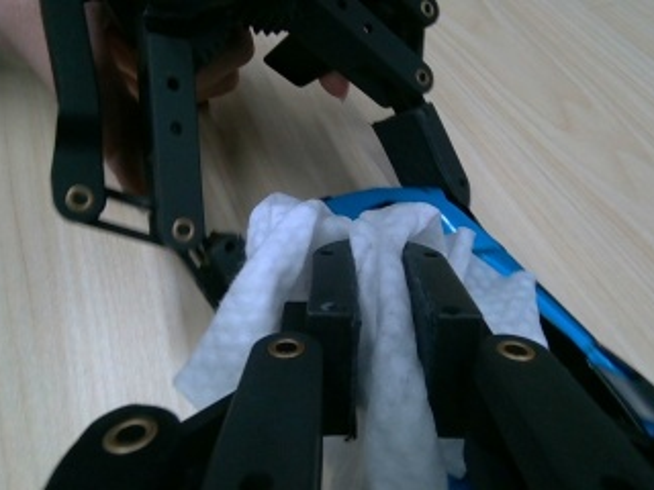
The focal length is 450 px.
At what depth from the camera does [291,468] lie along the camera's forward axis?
0.150 feet

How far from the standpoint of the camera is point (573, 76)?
0.724 ft

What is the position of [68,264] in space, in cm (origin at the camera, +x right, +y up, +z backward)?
(-8.7, -0.7, -15.0)

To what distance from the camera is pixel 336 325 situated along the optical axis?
0.213ft

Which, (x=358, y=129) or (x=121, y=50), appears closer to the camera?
(x=121, y=50)

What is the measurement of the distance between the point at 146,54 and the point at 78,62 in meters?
0.015

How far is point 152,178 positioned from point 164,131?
1.1cm

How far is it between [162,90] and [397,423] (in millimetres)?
86

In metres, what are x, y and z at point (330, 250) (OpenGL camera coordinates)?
(0.001, -0.001, -0.083)

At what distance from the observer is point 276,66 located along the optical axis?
6.58 inches

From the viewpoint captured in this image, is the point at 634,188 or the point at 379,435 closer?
the point at 379,435

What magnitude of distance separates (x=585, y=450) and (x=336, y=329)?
33mm

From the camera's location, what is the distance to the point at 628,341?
14.3 cm

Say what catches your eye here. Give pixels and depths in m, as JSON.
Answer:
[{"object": "crumpled white wipe", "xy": [256, 297], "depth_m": 0.074}]

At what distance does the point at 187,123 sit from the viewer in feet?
0.342

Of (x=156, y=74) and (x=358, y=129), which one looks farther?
(x=358, y=129)

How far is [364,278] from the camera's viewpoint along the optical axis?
0.264ft

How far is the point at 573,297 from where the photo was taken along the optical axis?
15.2 centimetres
